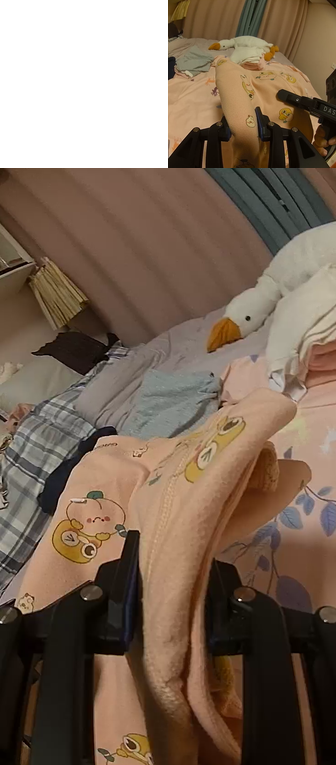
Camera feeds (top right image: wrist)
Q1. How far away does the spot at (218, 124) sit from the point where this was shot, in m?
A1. Around 0.070 m.

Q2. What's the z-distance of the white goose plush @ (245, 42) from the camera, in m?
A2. 0.784 m or so.

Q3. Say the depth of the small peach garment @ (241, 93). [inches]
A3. Roughly 3.7 in.

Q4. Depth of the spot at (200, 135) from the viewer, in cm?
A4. Roughly 5.4 cm.

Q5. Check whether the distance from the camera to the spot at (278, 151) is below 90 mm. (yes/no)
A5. Yes.

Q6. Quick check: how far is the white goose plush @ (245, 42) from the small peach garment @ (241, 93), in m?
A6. 0.832 m

